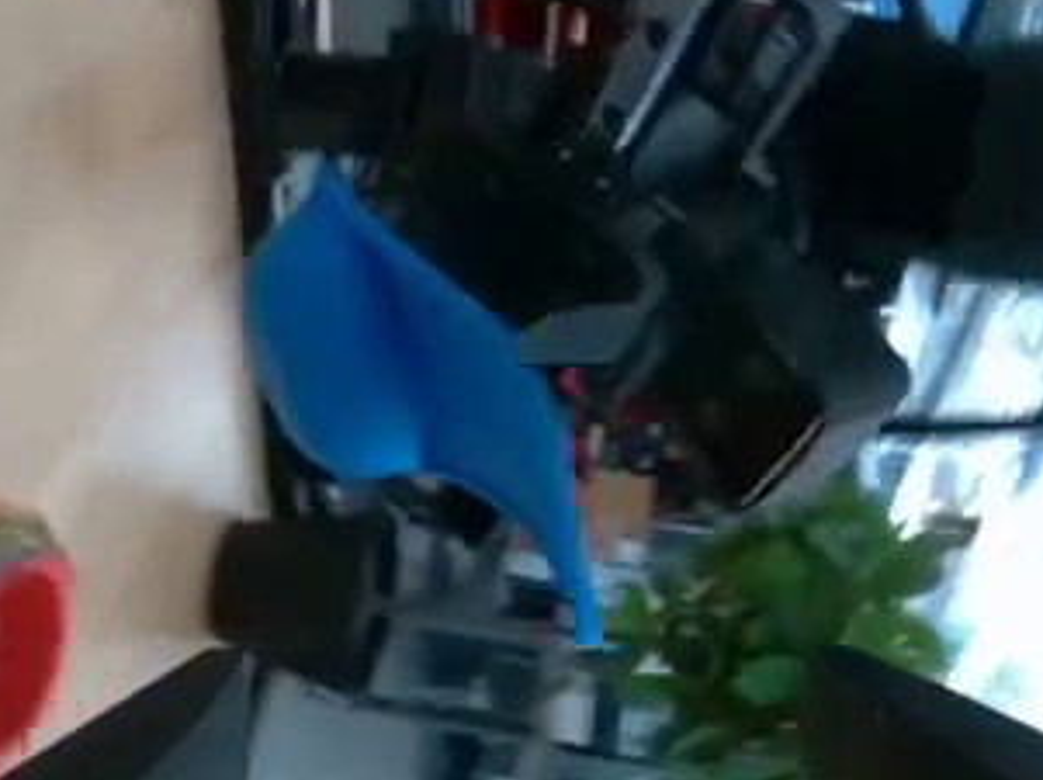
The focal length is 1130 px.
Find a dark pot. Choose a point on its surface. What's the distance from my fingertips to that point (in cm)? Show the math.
Where the fingertips would meet: at (521, 693), depth: about 10.9 cm
Dark pot: at (306, 566), depth: about 64.7 cm
Forward = object depth - fingertip depth = 64.7 - 10.9 = 53.8 cm
Right of the fingertips: about -7.1 cm
Down from the fingertips: about 1.9 cm
Distance = sqrt(forward^2 + right^2 + down^2) = sqrt(53.8^2 + (-7.1)^2 + 1.9^2) = 54.3 cm
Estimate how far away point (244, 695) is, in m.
0.10
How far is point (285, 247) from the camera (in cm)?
19.1
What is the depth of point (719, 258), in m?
0.25
